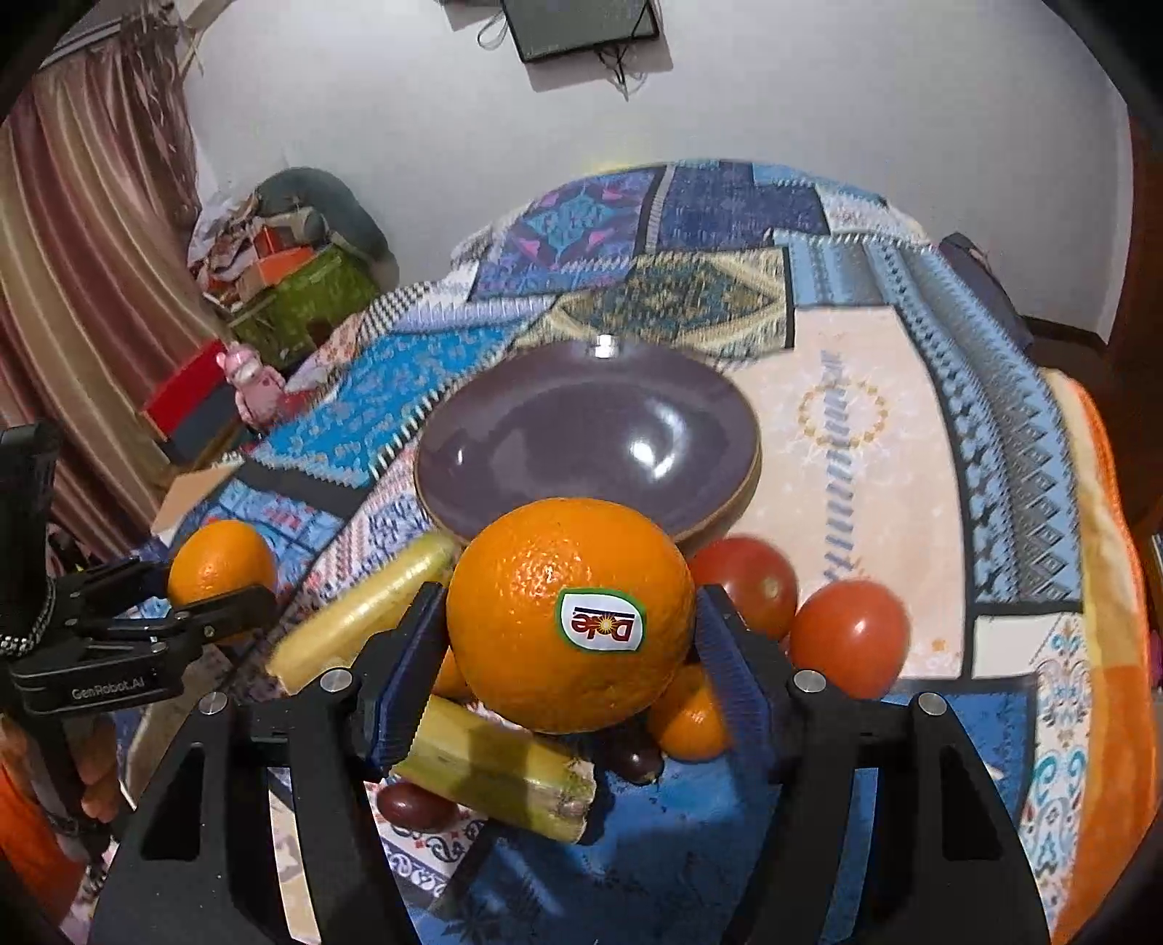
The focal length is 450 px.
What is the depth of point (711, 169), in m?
0.501
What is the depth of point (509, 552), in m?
0.104
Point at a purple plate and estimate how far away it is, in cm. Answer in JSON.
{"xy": [636, 424], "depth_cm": 25.9}
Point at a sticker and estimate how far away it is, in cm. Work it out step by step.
Pixel: (595, 618)
Edge pixels: (557, 620), (645, 620)
Apparent size = 645 - 557 = 88 px
True size ≈ 2.0 cm
Distance from the camera = focal length × true size / apparent size = 450 × 2.0 / 88 = 10.2 cm
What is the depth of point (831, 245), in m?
0.348
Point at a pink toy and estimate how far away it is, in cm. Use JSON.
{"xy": [256, 381], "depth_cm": 80.5}
